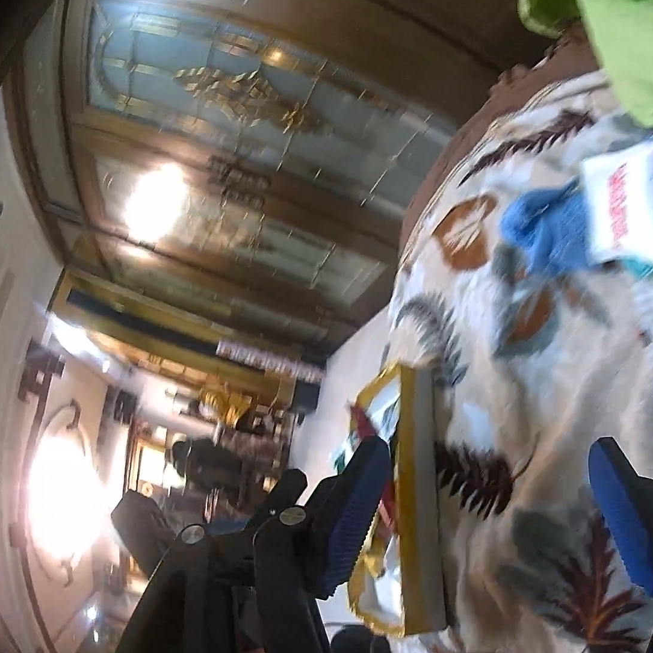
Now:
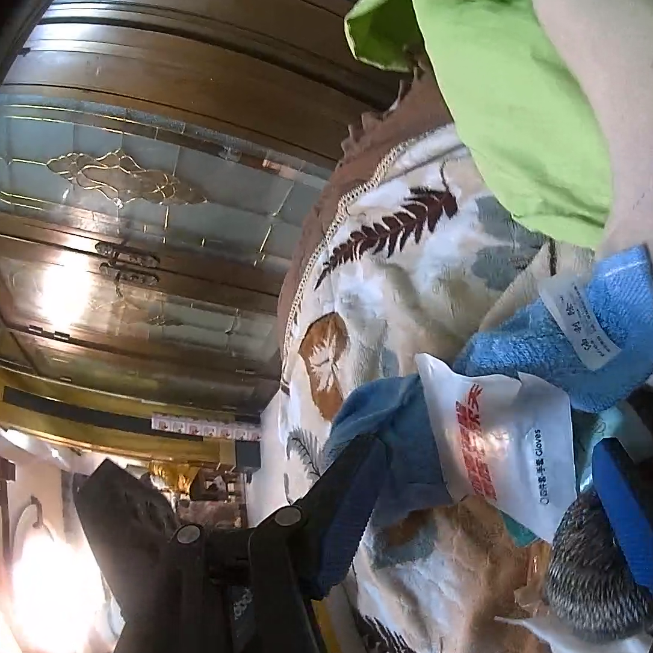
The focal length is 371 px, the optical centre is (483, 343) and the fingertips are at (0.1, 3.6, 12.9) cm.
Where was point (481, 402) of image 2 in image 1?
[626, 168]
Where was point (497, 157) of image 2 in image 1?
[631, 83]
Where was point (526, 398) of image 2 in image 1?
out of view
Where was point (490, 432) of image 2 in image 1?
[631, 184]
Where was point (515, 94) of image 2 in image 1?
[645, 50]
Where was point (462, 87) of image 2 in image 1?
[613, 44]
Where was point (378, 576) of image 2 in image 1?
[494, 372]
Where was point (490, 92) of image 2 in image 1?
[630, 48]
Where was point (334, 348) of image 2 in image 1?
[484, 210]
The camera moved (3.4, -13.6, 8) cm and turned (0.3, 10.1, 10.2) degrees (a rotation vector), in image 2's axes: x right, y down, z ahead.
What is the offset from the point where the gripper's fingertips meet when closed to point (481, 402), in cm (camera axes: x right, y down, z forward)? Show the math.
Same point in image 1: (626, 168)
Lens distortion: too large to triangulate
Estimated depth ≈ 12.4 cm
Right of the camera = (x - centre x) * depth / focal length = (481 - 483) * 12.4 / 371 = -0.1 cm
Down from the camera = (y - centre y) * depth / focal length = (402 - 343) * 12.4 / 371 = 2.0 cm
Offset = (right, down, depth) - fingertips = (-0.1, 2.0, 12.4) - (0.1, 3.6, 12.9) = (-0.2, -1.6, -0.5) cm
Would the fingertips close on that exact spot? maybe
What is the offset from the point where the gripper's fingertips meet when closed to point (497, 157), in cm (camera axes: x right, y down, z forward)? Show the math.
Same point in image 1: (631, 83)
Lens distortion: too large to triangulate
Estimated depth ≈ 17.4 cm
Right of the camera ≈ 0.7 cm
Down from the camera ≈ -9.6 cm
Offset = (right, down, depth) - fingertips = (0.7, -9.6, 17.4) - (0.1, 3.6, 12.9) = (0.6, -13.2, 4.5) cm
Would the fingertips close on that exact spot? no
